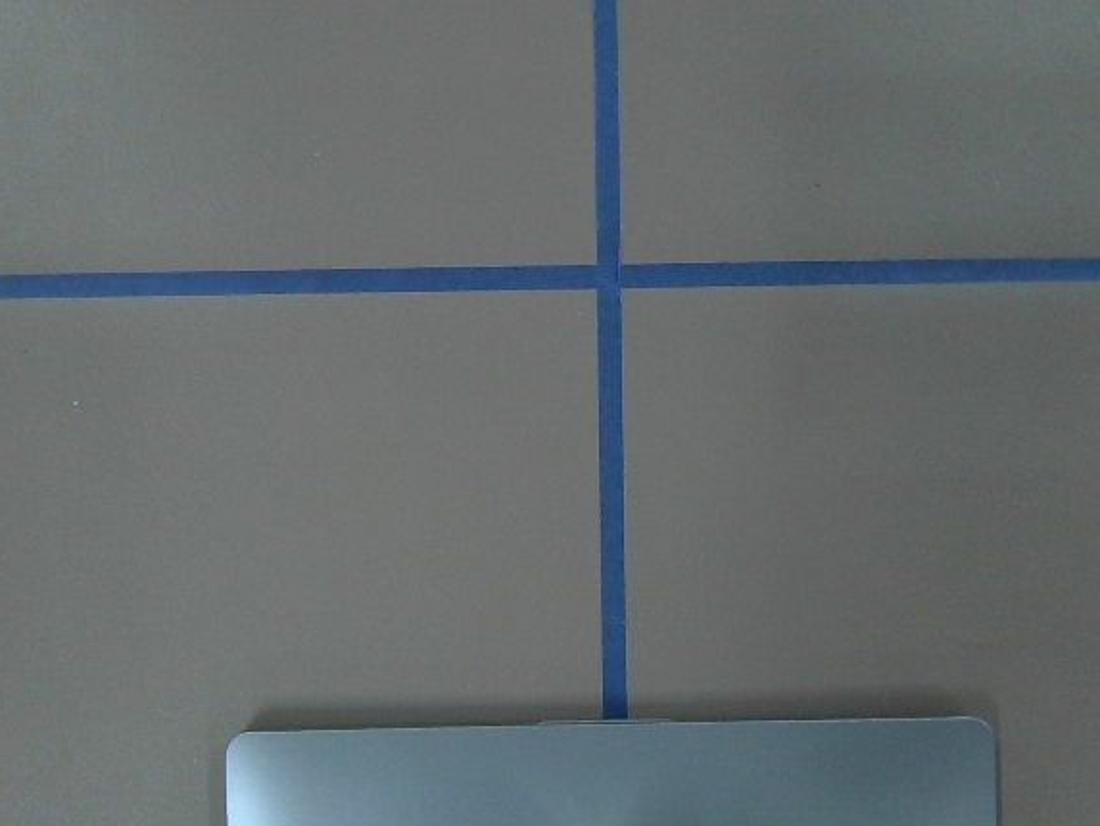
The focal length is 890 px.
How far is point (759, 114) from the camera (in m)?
0.366
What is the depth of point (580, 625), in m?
0.366
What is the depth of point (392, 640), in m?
0.368
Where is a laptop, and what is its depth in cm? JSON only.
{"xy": [611, 817], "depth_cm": 35.3}
